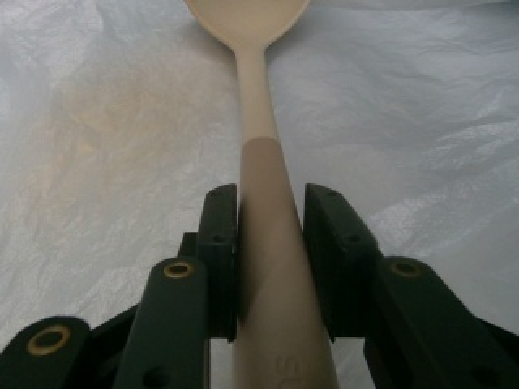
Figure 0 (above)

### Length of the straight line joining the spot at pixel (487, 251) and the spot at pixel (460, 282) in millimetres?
19mm.

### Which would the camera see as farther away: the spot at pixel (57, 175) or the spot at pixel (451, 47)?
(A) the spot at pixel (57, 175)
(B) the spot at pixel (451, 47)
B

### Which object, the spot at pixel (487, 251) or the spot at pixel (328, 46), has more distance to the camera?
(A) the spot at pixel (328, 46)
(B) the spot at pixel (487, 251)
A

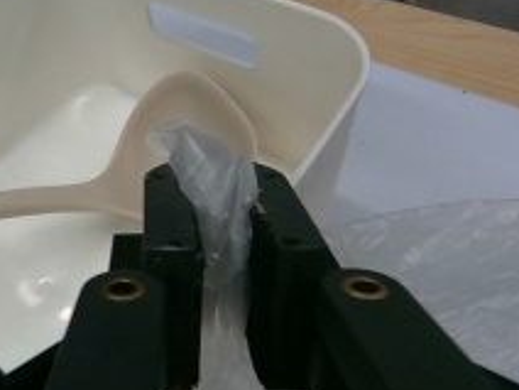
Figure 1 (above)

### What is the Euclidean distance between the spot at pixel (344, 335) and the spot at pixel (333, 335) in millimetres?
3mm.

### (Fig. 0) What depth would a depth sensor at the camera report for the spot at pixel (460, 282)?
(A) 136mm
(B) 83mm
A

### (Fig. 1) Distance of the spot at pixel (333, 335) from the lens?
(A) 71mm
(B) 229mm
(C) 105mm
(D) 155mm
A

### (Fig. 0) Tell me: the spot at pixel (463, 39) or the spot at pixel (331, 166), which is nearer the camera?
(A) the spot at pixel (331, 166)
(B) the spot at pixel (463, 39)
A

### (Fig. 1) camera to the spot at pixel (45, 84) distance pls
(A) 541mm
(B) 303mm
B

